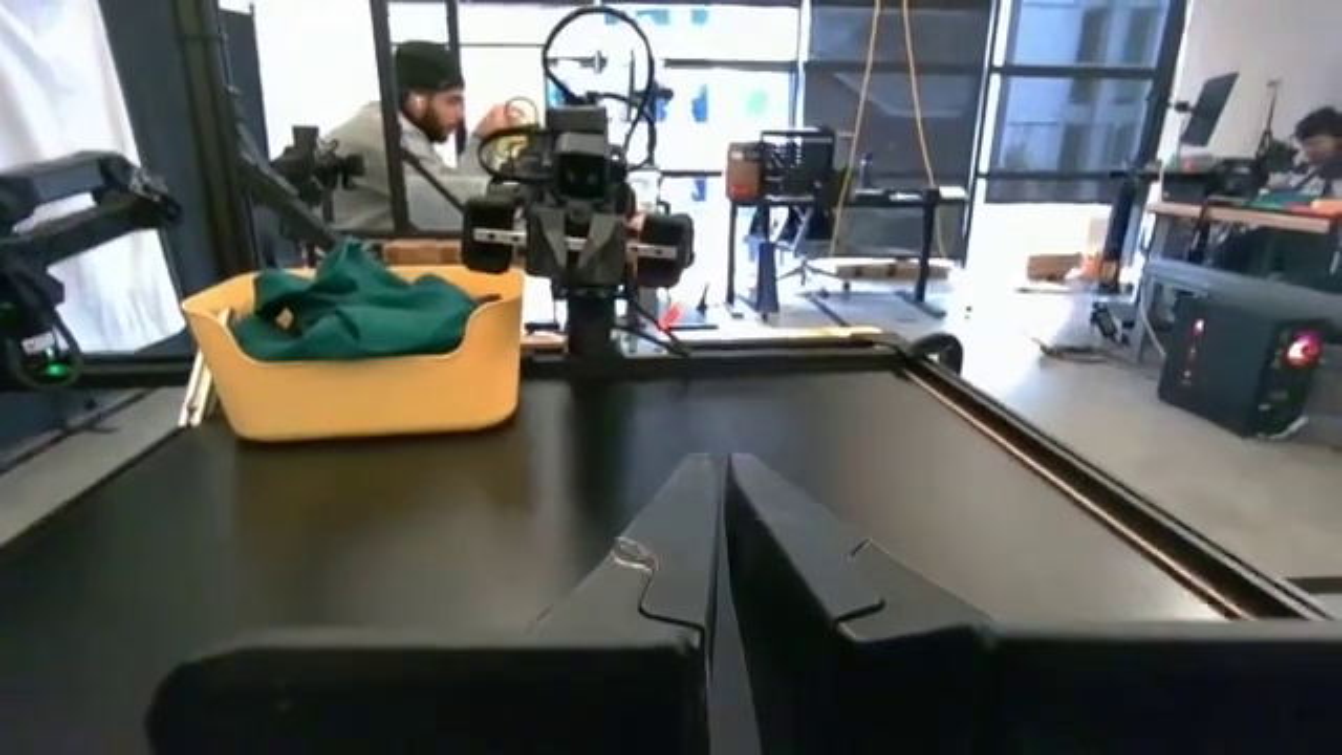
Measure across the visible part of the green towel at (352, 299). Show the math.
True size ≈ 18.6 cm
Opposite edges: (253, 302), (469, 296)
Apparent size = √((469 − 253)² + (302 − 296)²) = 216 px
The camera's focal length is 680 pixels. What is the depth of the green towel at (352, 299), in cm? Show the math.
Distance = focal length × true size ÷ apparent size = 680 × 18.6 ÷ 216 = 58.6 cm
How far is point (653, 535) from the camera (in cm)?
7.6
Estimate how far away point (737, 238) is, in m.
4.115
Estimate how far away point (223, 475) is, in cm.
50.9
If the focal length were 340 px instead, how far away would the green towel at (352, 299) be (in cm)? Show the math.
Distance = focal length × true size ÷ apparent size = 340 × 18.6 ÷ 216 = 29.3 cm
